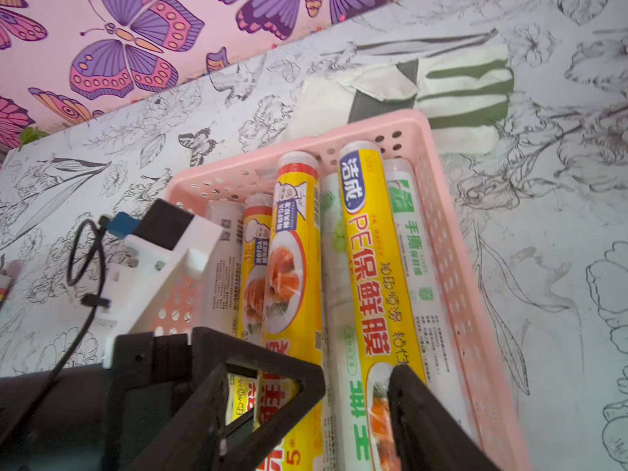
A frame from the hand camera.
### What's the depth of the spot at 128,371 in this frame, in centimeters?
Looks like 10cm.

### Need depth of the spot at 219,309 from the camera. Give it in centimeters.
It's about 25cm away.

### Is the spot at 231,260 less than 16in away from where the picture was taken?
yes

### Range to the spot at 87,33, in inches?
It's roughly 17in from the lens.

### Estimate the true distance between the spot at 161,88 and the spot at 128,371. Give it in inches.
23in

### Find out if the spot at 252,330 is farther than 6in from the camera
yes

